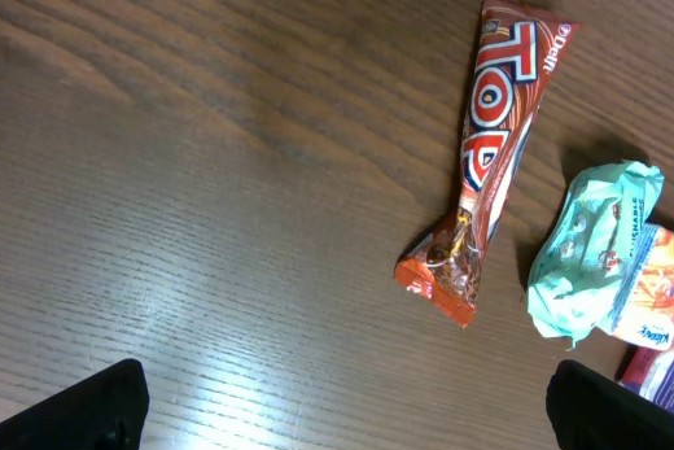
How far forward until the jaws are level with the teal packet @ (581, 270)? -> 138 mm
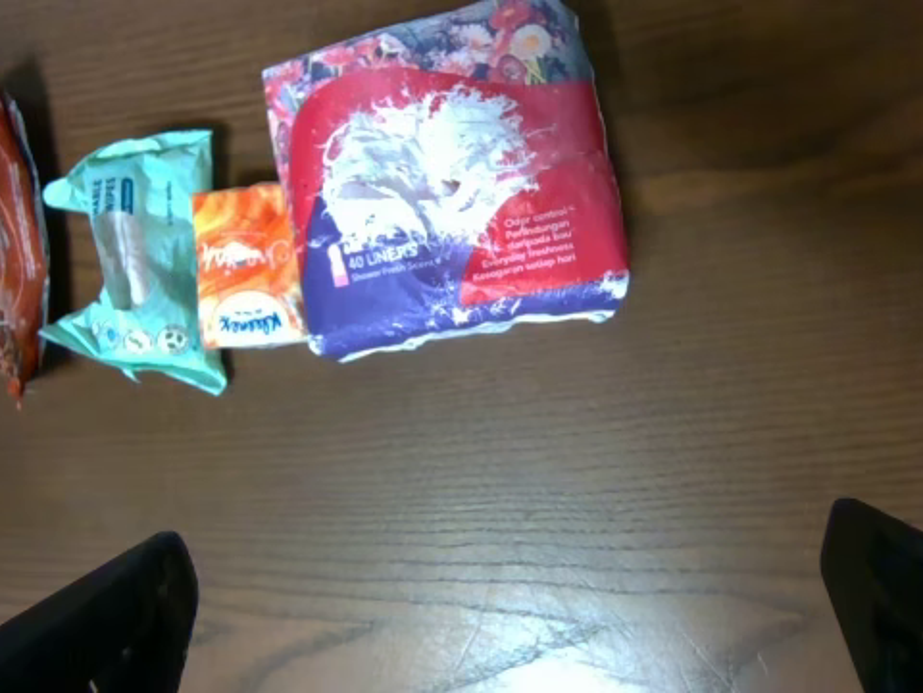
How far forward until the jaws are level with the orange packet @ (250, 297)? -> 186 mm
